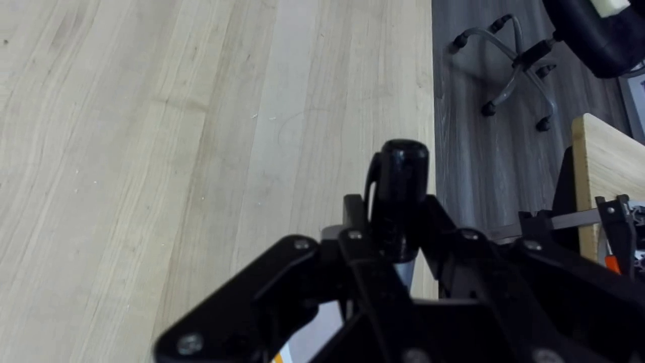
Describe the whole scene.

A pale wood-grain tabletop fills the left side of the view, and a black mechanical gripper reaches in from the bottom with a glossy dark object between its jaws. To the right is a grey wood-look floor with the wheeled base of an office chair. A clamp is attached near the edge of another wooden surface at the right.

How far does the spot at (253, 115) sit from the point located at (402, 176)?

21.3 cm

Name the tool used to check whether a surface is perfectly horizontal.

A spirit level

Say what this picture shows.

A black gripper holds a dark, shiny object over a light wooden tabletop, with part of an office chair visible on the floor beyond.

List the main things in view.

Black gripper, dark shiny object, wooden tabletop, office chair, clamp

